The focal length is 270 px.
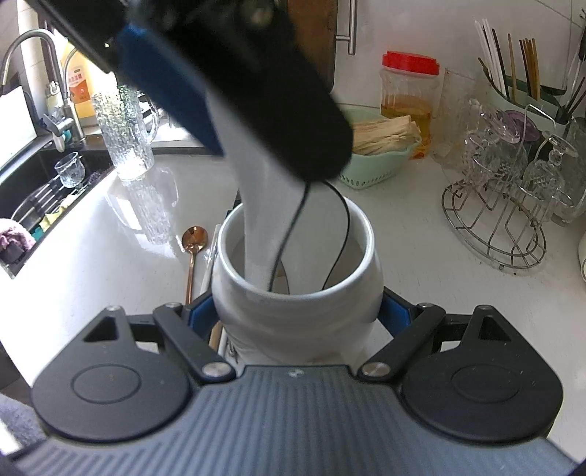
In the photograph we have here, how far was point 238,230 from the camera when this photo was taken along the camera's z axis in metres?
0.108

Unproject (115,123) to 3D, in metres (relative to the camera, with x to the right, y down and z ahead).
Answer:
(-0.278, -0.155, 0.324)

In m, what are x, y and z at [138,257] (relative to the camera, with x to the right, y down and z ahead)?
(-0.175, 0.037, 0.261)

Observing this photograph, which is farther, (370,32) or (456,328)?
(370,32)

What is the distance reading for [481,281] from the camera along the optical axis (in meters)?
0.226

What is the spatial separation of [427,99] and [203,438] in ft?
1.450

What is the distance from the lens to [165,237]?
0.931 ft

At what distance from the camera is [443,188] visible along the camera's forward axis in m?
0.342

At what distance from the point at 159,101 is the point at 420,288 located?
0.242 m

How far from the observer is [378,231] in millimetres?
283

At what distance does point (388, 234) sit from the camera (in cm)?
28.0

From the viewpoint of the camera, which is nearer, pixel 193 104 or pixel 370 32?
pixel 193 104

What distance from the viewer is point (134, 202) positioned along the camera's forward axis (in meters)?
0.338

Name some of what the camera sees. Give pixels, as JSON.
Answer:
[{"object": "white jar", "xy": [299, 293]}]

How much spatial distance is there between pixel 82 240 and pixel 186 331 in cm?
33.8

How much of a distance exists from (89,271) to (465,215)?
464mm

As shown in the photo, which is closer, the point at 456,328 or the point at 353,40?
the point at 456,328

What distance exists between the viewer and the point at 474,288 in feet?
0.726
